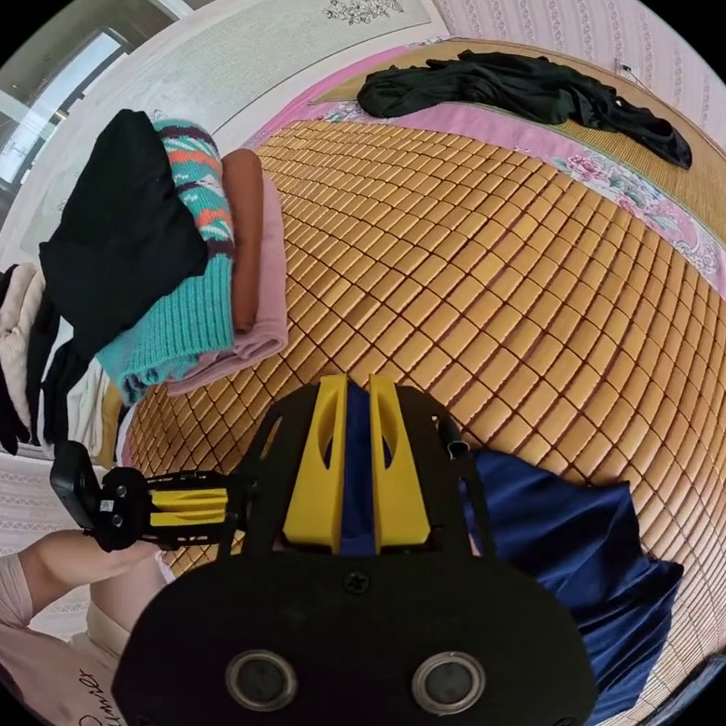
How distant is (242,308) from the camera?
24.8 centimetres

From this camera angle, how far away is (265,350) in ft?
0.941

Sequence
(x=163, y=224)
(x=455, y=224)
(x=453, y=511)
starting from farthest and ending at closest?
1. (x=455, y=224)
2. (x=163, y=224)
3. (x=453, y=511)

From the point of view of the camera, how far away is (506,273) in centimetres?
23.4

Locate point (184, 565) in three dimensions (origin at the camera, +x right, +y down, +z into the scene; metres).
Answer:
(-0.273, 0.306, 0.265)

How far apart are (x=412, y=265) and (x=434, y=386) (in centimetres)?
13.4

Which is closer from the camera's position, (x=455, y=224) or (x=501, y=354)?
(x=501, y=354)

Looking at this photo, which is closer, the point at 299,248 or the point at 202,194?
the point at 202,194

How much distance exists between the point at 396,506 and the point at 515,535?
182 millimetres

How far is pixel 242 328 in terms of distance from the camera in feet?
0.819

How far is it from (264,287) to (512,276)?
0.269 metres

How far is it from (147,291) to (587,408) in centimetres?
40.4

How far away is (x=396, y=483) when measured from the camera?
69 mm

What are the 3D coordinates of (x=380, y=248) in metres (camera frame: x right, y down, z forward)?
(0.021, -0.136, 0.294)

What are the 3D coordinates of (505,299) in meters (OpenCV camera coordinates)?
(0.138, -0.063, 0.228)

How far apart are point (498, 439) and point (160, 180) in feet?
1.203

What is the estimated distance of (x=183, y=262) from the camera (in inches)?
7.45

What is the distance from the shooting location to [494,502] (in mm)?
174

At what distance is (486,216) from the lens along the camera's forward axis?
258mm

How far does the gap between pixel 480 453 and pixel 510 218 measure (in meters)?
0.258

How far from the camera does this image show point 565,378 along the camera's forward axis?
190 mm

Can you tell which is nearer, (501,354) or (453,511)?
(453,511)

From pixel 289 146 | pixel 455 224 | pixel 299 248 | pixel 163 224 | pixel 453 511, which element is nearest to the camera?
pixel 453 511
